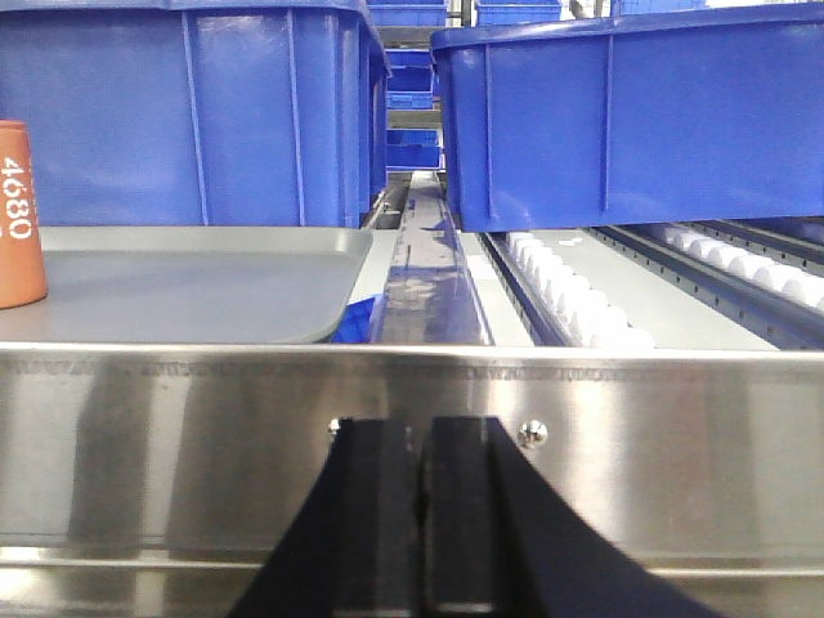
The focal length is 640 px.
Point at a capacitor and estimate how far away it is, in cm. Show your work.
Position in the image: (19, 213)
Endpoints: (23, 124), (23, 304)
Apparent size = 304 − 124 = 180 px
Actual size ≈ 8.2 cm
Distance from the camera = focal length × actual size / apparent size = 640 × 8.2 / 180 = 29.2 cm
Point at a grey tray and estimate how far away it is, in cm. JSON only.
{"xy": [195, 290], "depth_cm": 33.3}
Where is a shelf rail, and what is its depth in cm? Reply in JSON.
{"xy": [618, 451], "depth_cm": 18.1}
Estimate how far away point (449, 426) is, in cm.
10.5
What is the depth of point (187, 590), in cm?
18.8
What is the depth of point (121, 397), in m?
0.181
